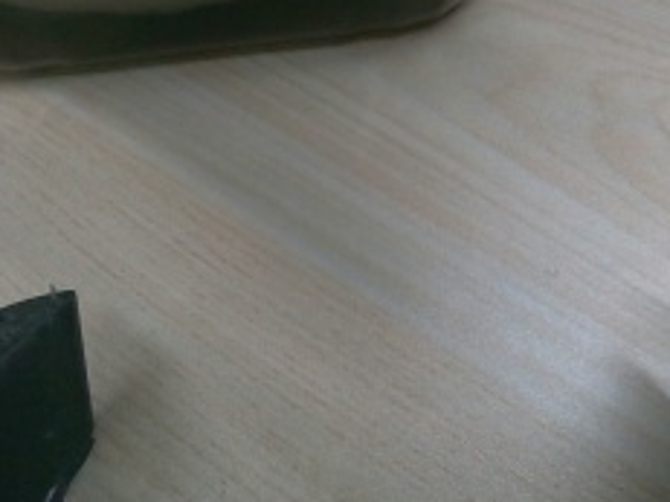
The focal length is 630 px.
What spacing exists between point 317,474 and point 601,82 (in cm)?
9.6

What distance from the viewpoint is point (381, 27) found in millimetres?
131

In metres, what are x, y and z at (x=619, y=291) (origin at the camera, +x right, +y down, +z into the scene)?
(0.048, 0.007, 0.107)

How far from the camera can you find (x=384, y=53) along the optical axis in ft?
0.44

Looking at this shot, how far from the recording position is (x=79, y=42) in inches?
4.70

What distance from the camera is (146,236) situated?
0.366 feet

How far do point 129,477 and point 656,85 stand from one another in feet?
0.41

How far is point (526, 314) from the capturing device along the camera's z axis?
0.10 m

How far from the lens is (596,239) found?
0.11 meters

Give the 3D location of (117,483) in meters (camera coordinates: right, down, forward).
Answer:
(-0.032, 0.034, 0.091)

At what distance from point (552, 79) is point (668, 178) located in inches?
1.19

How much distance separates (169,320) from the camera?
0.10 metres

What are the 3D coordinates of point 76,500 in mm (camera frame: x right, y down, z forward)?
(-38, 36, 90)

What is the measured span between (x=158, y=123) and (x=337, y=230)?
0.04 m

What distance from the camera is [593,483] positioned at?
0.302 ft

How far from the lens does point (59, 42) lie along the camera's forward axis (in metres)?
0.12

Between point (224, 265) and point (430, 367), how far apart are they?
39mm

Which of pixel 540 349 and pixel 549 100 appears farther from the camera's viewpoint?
pixel 549 100

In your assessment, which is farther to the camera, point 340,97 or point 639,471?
point 340,97

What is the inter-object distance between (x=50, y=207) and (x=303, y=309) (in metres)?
0.05
